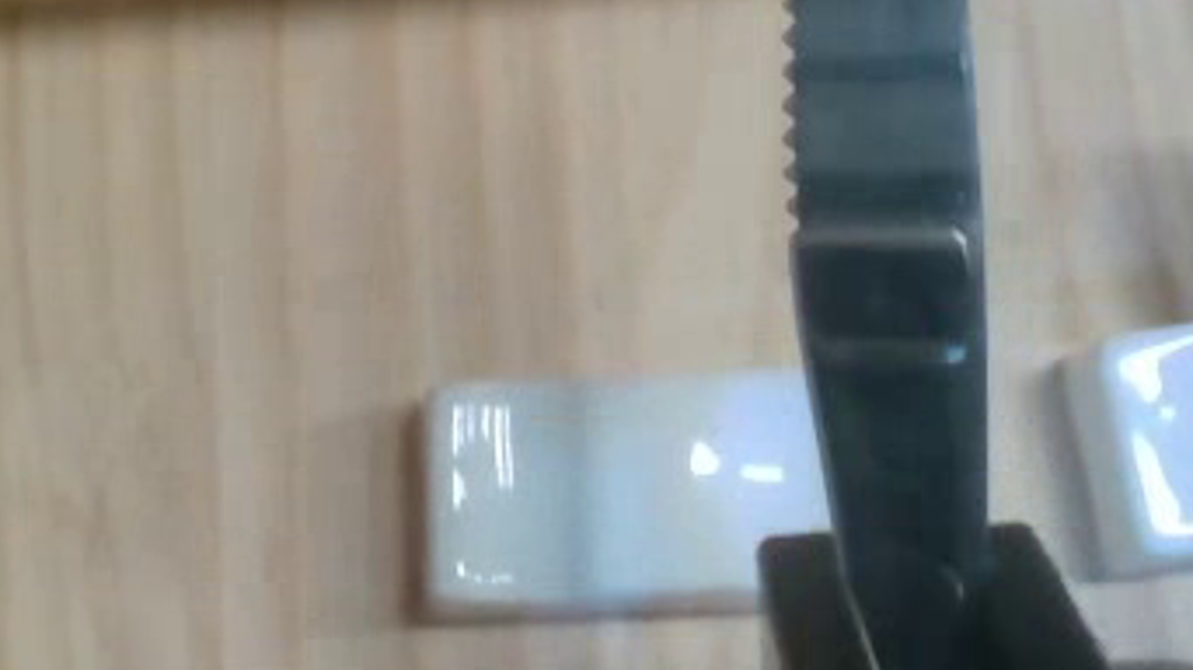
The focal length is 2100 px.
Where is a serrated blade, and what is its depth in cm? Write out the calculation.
Position in the image: (884, 137)
Edge pixels: (794, 80), (972, 75)
Apparent size = √((972 - 794)² + (80 - 75)²) = 178 px
Real size ≈ 1.4 cm
Distance from the camera = focal length × real size / apparent size = 2100 × 1.4 / 178 = 16.5 cm
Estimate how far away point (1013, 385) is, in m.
0.304
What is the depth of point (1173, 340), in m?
0.288
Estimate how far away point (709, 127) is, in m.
0.315
